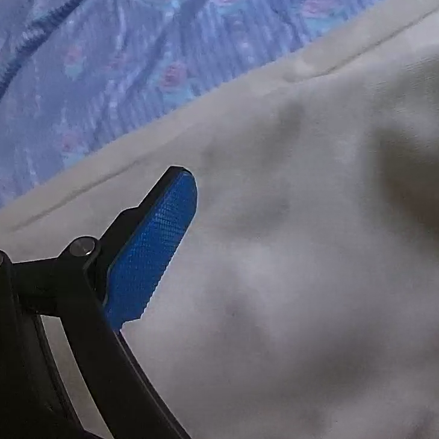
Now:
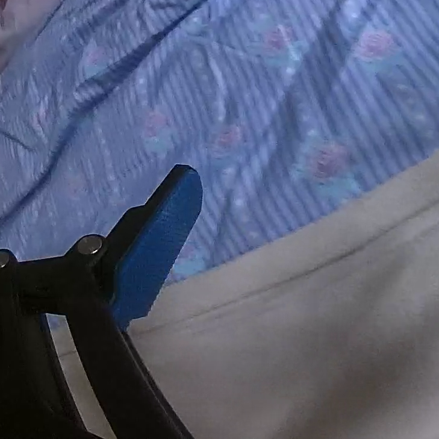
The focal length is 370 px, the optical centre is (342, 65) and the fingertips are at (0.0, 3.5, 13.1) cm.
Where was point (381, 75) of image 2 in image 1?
[226, 15]
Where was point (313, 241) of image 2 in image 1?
[155, 132]
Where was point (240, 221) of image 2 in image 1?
[110, 119]
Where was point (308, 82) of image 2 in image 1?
[177, 21]
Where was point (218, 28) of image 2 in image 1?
out of view
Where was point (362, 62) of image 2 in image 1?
[216, 6]
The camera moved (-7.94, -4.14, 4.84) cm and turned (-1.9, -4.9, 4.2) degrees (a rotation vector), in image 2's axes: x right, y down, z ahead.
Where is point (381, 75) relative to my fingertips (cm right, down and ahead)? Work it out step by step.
Same point in image 1: (226, 15)
Lens distortion: small
Without the rotation = (226, 15) rotated by (1.9, 4.9, -4.2) degrees = (256, 11)
Parallax in x = 256 − 381 = -125 px
Pixels from centre = 256 − 342 = -86 px
Depth = (focal length × move right − pixels from centre × move ahead) / parallax = (370 × (-7.94) − (-86) × 4.84) / (-125) = (-2937.8 − (-416.24)) / (-125) = -2521.56 / (-125) = 20.2 cm
Right of the camera = (x − centre x) × depth / focal length = (381 − 342) × 20.2 / 370 = 2.1 cm
Down from the camera = (y − centre y) × depth / focal length = (75 − 65) × 20.2 / 370 = 0.5 cm
From the fingertips = (right, down, depth) − fingertips = (2.1, 0.5, 20.2) − (0.0, 3.5, 13.1) = (2.1, -3.0, 7.1) cm
If I closed now, would that point be between the fingertips? no
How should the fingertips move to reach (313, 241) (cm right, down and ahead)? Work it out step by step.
Same point in image 1: (155, 132)
Lens distortion: too large to triangulate
Depth ≈ 16.1 cm
Right of the camera ≈ -1.4 cm
Down from the camera ≈ 8.3 cm
From the fingertips = (right, down, depth) − fingertips = (-1.4, 8.3, 16.1) − (0.0, 3.5, 13.1) = (-1.4, 4.8, 3.0) cm
If I closed now, would that point be between the fingertips? no
